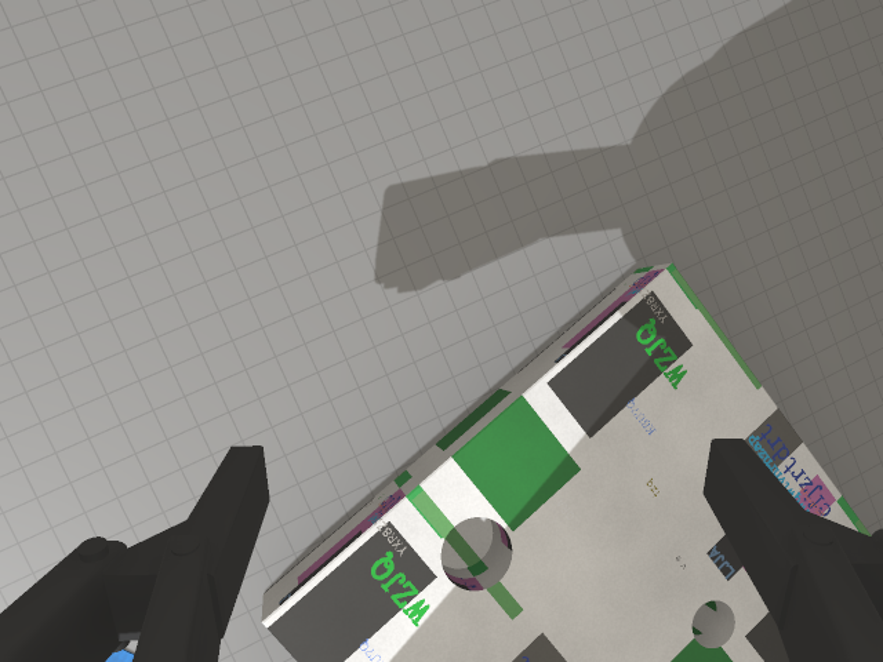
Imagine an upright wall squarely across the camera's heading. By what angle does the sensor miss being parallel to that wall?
78 degrees

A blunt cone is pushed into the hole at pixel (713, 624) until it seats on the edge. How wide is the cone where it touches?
1.5 cm

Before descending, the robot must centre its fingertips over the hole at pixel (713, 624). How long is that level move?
11.1 cm

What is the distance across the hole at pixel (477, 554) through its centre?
2.2 cm

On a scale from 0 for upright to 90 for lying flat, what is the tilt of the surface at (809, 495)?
90 degrees

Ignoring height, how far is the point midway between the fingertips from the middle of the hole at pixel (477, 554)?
3.8 cm

